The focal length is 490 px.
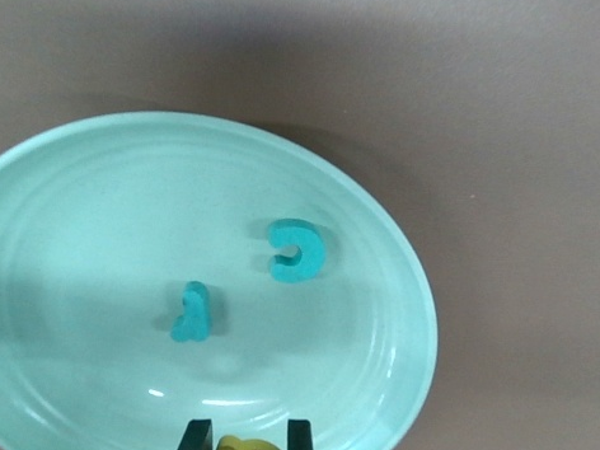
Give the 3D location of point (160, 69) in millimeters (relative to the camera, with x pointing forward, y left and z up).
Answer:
(169, 47, 53)

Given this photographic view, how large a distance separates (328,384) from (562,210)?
0.395 ft

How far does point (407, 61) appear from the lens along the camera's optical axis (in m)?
0.171

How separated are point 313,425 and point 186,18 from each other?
0.586 ft

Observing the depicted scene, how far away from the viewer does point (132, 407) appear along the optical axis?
0.224 meters

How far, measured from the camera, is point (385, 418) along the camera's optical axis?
21.0cm

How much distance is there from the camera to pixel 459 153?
185 mm

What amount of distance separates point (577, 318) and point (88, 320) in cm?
21.3

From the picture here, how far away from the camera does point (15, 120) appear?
6.85 inches

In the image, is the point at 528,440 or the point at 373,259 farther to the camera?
the point at 528,440

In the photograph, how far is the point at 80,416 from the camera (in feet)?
0.725

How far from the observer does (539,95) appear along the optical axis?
0.583 ft

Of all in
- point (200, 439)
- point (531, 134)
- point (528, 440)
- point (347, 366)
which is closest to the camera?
point (200, 439)

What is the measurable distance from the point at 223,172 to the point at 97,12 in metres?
0.065

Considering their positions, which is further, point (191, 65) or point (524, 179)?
point (524, 179)

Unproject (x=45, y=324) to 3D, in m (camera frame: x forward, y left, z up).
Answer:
(0.202, 0.109, -0.043)

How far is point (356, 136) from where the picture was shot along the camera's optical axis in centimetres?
18.1

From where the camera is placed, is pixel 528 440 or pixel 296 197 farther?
pixel 528 440

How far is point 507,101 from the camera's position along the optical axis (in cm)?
17.8

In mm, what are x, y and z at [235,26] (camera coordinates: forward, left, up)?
(165, 21, 65)

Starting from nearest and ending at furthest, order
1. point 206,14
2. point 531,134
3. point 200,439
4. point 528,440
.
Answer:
point 200,439
point 206,14
point 531,134
point 528,440

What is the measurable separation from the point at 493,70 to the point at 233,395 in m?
0.171

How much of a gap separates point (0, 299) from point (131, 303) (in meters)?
0.052
